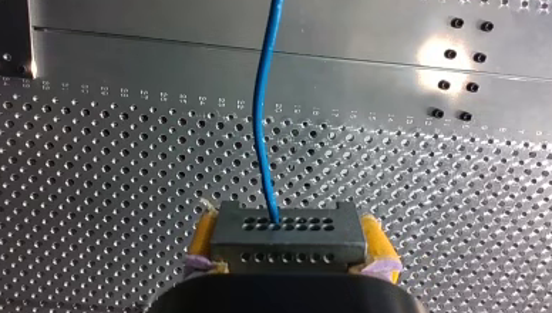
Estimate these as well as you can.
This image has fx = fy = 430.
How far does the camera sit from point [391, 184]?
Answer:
About 47.3 centimetres from the camera.
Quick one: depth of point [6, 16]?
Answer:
I'd estimate 42.2 centimetres.
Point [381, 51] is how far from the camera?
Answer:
Maybe 43.2 centimetres.
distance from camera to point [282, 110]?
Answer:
45.0 centimetres, roughly.
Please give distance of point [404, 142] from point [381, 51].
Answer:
roughly 10.2 centimetres
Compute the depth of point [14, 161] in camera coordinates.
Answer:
Around 47.3 centimetres.
